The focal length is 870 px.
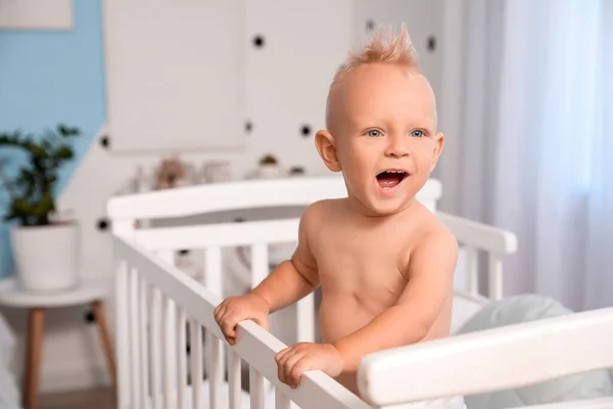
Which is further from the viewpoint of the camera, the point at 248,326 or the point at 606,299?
the point at 606,299

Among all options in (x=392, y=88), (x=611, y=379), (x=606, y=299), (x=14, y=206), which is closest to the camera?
(x=392, y=88)

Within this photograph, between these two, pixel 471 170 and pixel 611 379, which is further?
pixel 471 170

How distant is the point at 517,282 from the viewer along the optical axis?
2449mm

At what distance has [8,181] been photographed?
2.78 m

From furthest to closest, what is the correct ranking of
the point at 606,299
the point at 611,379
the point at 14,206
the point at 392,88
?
1. the point at 14,206
2. the point at 606,299
3. the point at 611,379
4. the point at 392,88

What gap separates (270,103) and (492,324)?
67.9 inches

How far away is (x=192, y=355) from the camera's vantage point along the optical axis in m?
1.20

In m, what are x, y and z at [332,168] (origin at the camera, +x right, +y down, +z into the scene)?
(0.03, -0.04, 1.04)

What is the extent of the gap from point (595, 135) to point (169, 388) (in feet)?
4.31

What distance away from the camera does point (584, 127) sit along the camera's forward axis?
2219 millimetres

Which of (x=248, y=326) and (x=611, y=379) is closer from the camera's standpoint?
(x=248, y=326)

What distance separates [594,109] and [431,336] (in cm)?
137

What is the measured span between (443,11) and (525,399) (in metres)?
1.79

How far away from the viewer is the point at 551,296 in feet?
7.60

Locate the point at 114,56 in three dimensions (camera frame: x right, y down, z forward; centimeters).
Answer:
(-63, -48, 284)

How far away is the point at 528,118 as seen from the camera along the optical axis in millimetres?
2430

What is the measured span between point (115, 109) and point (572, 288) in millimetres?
1548

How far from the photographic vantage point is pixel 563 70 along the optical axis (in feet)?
7.43

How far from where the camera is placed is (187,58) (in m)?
2.93

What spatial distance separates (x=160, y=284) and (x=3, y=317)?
166cm

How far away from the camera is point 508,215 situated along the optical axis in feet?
8.10

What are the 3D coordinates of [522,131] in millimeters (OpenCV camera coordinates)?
(610, -206, 2449)
